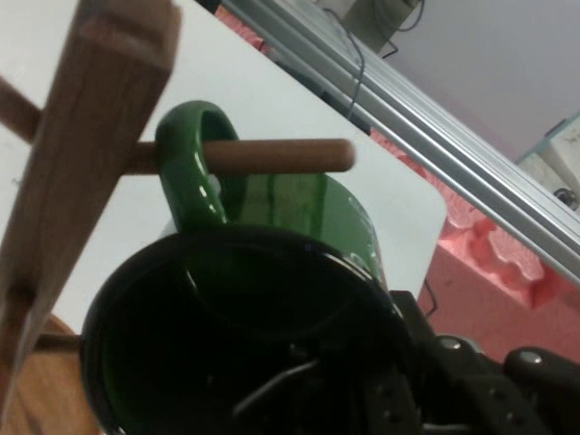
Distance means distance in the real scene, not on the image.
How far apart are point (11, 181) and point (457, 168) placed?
0.603 metres

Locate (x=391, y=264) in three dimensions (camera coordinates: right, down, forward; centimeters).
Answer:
(9.7, 4.5, 60.4)

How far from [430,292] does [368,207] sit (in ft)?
1.601

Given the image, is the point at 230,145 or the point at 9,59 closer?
the point at 230,145

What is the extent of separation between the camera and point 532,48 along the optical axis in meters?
0.949

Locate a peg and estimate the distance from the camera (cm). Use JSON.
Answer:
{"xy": [276, 155], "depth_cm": 16.9}

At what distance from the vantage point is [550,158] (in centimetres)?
185.4

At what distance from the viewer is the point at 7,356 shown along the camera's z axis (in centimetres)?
19.7

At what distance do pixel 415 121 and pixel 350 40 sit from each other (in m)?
0.144

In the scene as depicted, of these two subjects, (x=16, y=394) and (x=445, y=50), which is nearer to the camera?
(x=16, y=394)

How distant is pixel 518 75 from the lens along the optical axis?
3.218ft

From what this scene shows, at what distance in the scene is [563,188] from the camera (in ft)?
6.124

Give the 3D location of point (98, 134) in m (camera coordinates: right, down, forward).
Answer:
(-0.047, -0.020, 0.155)

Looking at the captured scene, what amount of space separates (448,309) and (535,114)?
0.371m

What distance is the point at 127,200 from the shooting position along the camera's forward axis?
50.2 cm

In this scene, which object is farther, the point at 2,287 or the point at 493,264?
the point at 493,264

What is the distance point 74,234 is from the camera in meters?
0.186

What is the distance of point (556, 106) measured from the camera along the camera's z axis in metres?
0.991
